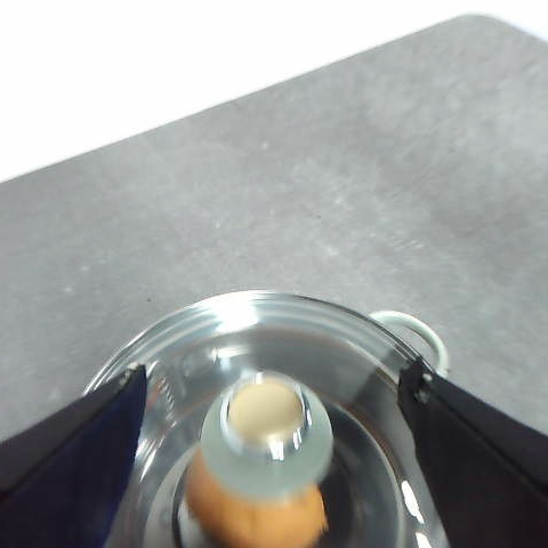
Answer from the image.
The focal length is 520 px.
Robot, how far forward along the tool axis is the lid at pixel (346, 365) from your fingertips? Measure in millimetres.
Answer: Around 215 mm
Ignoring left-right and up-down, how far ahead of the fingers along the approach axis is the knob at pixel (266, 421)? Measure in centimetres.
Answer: Around 10.0 cm
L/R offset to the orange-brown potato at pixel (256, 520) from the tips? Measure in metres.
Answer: Left by 0.011 m
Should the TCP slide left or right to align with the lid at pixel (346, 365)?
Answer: Right
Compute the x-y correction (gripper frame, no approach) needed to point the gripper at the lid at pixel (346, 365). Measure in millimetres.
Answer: Right by 52 mm, down by 122 mm
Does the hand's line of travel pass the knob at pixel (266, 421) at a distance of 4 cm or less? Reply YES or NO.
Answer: NO
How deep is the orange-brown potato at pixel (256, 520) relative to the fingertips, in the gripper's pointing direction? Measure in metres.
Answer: Around 0.128 m
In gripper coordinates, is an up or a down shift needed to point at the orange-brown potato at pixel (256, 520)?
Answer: Down
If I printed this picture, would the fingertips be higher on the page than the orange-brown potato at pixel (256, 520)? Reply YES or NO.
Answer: YES
